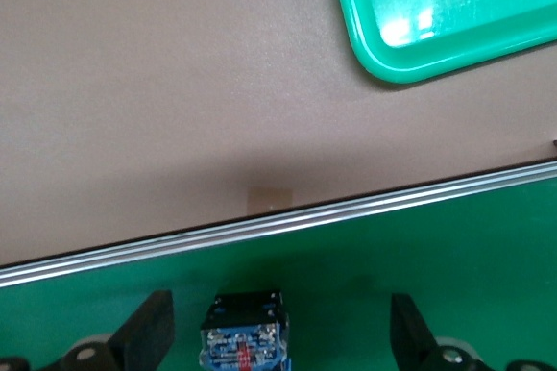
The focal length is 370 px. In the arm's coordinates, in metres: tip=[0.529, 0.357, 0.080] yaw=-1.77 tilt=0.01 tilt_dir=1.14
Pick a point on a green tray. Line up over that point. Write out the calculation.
Green tray: at (434, 7)
Spot straight below the gripper: (285, 303)
Offset right in the picture ≈ 0.088 m
Offset up in the picture ≈ 0.148 m
Picture right, in the arm's axes = (cos(yaw), sin(yaw)) = (cos(-1.77), sin(-1.77)) = (-0.198, -0.980)
Picture up, in the arm's axes = (-sin(yaw), cos(yaw)) = (0.980, -0.198)
Move = offset right · picture right + offset up · picture up = 0.088 · (-0.198, -0.980) + 0.148 · (0.980, -0.198) = (0.128, -0.116) m
New position = tip + move = (0.529, 0.357) + (0.128, -0.116) = (0.657, 0.241) m
Distance to move = √(0.128² + (-0.116)²) = 0.173 m
Lined up already (within 0.02 m)? 0.173 ≥ 0.02, so no
